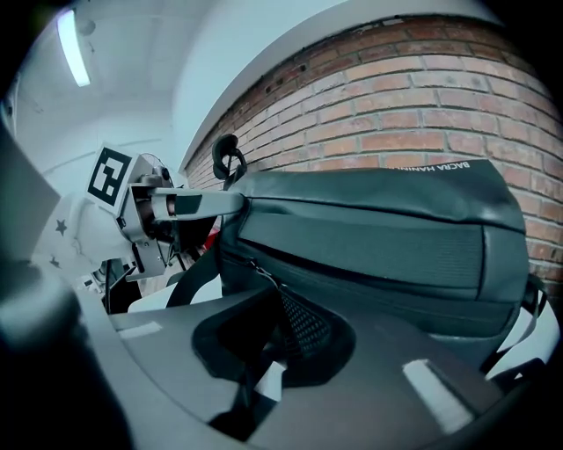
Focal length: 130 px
From the viewpoint of this photo, the bag @ (x=377, y=236) is eight centimetres away.
Along the camera's viewing axis, pixel (x=299, y=149) is forty-six centimetres out.
Pixel (x=284, y=298) has a depth from the camera of nine centimetres.
Measured from the camera, pixel (x=351, y=208) sits behind pixel (x=298, y=311) by two centimetres.
